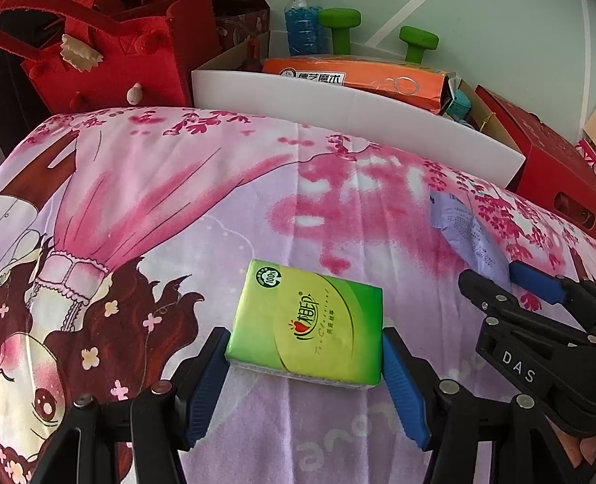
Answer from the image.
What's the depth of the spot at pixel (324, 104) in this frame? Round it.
27 cm
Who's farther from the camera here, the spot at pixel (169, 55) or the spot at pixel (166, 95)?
the spot at pixel (166, 95)
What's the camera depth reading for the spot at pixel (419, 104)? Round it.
25 cm
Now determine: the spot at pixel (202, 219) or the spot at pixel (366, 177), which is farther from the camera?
the spot at pixel (366, 177)
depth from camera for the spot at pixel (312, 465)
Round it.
10 cm
